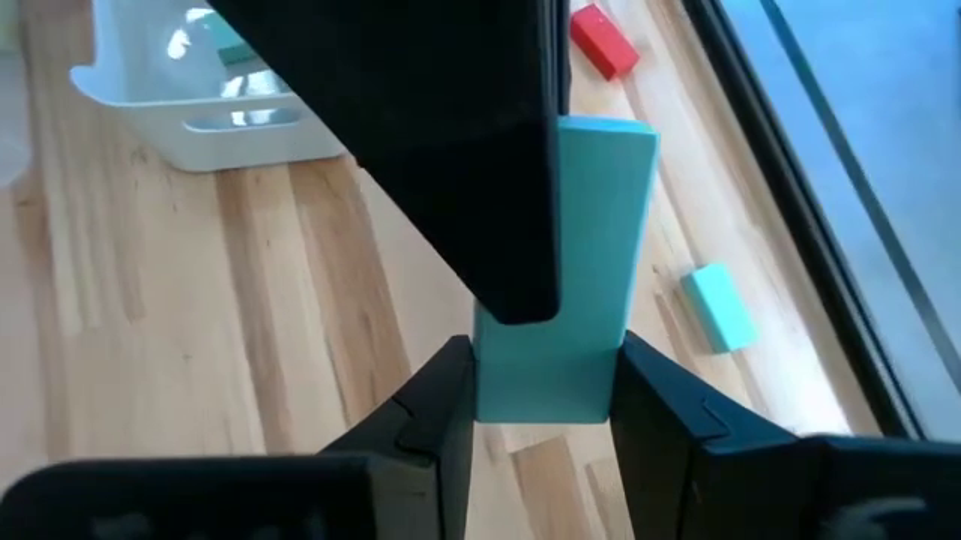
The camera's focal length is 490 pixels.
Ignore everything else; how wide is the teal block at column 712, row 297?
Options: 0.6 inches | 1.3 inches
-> 1.3 inches
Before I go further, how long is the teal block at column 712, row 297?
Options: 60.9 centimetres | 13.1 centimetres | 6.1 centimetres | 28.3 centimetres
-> 6.1 centimetres
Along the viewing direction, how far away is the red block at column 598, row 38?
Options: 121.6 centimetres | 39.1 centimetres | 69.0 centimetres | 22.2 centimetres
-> 39.1 centimetres
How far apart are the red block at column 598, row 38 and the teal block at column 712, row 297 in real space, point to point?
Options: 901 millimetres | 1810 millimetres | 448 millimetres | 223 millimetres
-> 223 millimetres
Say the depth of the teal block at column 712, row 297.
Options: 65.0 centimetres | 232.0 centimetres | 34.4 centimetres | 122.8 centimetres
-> 34.4 centimetres
